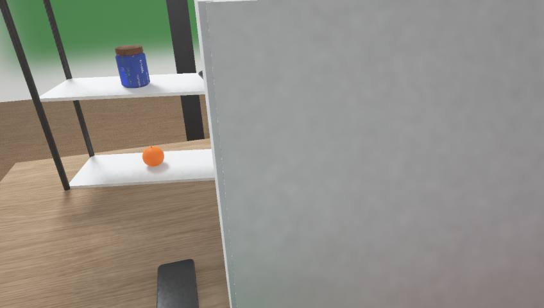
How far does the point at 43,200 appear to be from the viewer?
35.50 inches

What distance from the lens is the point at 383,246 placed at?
361 millimetres

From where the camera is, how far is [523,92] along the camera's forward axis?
1.019ft

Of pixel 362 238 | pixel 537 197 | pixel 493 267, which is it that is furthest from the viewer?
pixel 493 267

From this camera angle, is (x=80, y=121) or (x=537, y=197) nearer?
(x=537, y=197)

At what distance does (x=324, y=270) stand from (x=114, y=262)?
1.677 ft

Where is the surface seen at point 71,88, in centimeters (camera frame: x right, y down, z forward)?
(-51.8, -17.0, 90.3)

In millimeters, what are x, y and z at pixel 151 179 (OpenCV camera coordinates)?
(-333, 72, 963)

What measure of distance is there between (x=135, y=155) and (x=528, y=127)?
3.342 ft

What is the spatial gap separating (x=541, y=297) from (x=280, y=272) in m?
0.382

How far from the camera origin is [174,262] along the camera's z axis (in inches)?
26.92

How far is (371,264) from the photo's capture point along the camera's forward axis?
36.9 centimetres

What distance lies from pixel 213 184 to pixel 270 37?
74.3 cm

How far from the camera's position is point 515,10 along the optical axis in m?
0.273

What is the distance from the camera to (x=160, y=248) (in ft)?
2.402

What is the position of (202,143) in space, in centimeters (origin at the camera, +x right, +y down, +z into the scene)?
(-23.5, -3.6, 118.4)

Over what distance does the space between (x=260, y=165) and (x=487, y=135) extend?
21.5 cm

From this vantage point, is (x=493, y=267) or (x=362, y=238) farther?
(x=493, y=267)

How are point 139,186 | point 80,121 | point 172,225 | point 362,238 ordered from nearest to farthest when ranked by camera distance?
point 362,238 < point 172,225 < point 139,186 < point 80,121

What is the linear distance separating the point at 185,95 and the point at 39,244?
6.594 ft

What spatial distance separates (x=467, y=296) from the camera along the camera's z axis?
1.421 feet

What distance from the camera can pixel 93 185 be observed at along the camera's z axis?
0.950m

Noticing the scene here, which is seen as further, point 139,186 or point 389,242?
point 139,186
